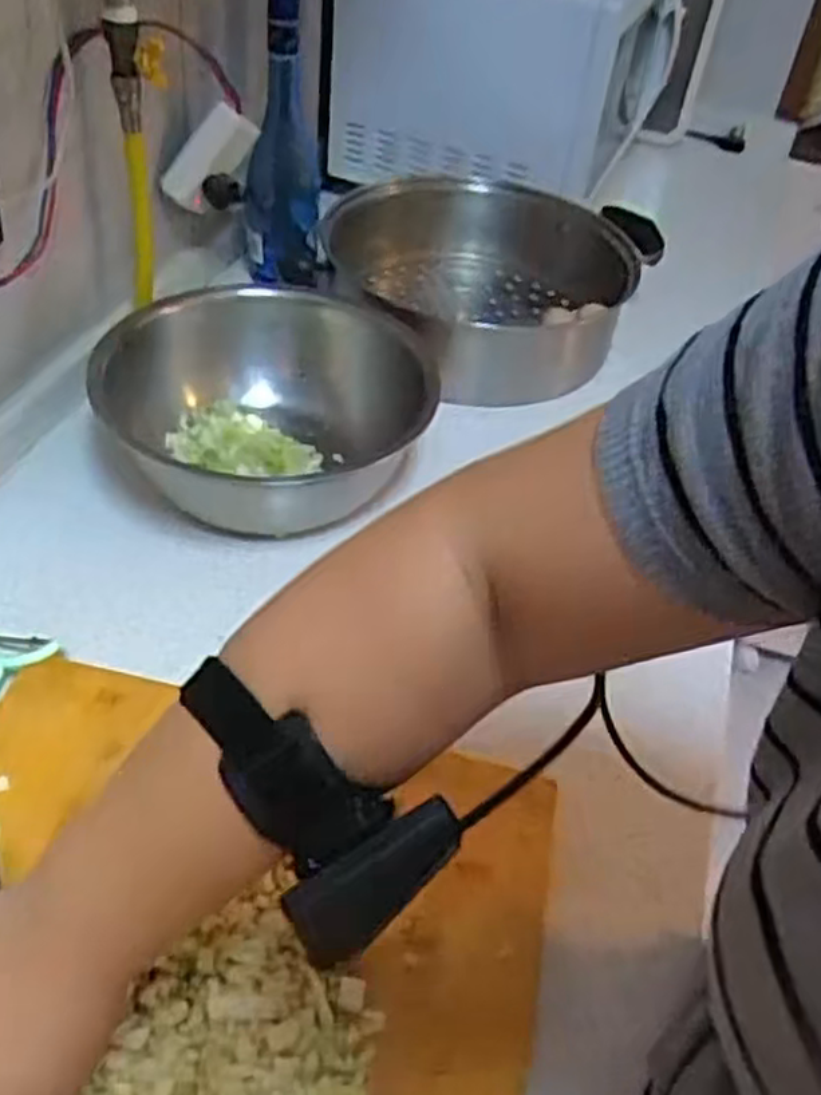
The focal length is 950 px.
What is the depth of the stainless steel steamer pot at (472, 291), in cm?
100.5
